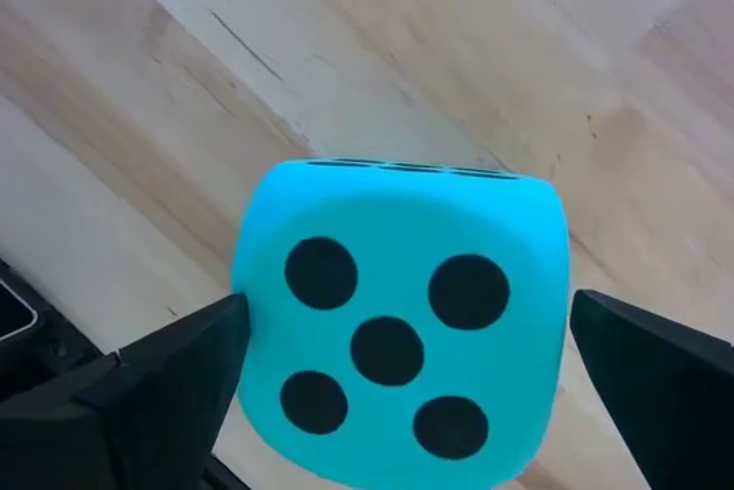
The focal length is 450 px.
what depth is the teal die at 10.3 cm.
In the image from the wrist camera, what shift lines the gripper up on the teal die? Left by 0.6 cm and up by 1.3 cm.
